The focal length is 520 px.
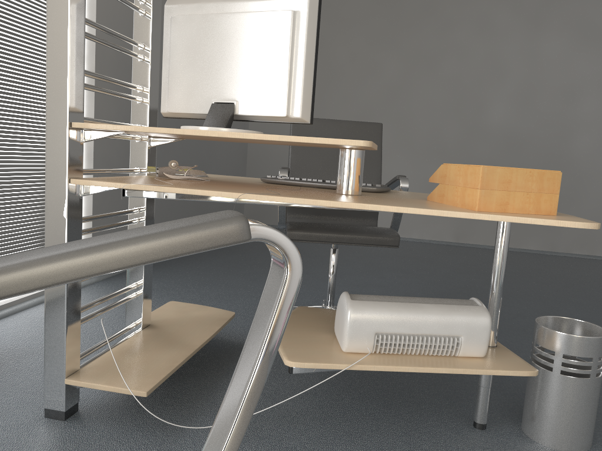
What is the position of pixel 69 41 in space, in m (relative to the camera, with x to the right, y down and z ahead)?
(-0.63, -0.50, 1.43)

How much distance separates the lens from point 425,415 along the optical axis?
69.5 inches

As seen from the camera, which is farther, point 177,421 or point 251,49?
point 177,421

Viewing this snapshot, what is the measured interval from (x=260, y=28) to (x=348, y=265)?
9.52ft

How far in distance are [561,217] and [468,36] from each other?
4.73 meters

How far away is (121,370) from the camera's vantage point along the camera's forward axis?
163 cm

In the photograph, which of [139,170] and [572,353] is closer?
[572,353]

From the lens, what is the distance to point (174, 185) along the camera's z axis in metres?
1.47

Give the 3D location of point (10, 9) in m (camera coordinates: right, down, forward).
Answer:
(-1.35, -1.01, 2.43)

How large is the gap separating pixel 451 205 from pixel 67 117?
1.09 metres

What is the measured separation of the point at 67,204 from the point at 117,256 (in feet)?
4.06

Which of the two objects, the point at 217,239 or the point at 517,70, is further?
the point at 517,70

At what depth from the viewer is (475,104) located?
5.54 m

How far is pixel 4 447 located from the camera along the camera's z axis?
1.41 metres

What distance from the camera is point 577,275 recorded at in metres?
4.46

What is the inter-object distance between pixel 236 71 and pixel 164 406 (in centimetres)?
109

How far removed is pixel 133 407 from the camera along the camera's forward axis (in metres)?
1.68

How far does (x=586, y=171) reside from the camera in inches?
213

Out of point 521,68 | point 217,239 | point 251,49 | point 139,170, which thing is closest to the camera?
point 217,239

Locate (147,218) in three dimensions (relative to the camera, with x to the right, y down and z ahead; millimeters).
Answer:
(-579, -28, 1963)

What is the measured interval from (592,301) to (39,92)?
3.65 meters

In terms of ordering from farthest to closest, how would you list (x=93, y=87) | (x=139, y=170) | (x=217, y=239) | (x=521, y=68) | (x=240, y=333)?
(x=521, y=68) > (x=240, y=333) > (x=139, y=170) > (x=93, y=87) > (x=217, y=239)

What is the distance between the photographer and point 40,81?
2667 mm
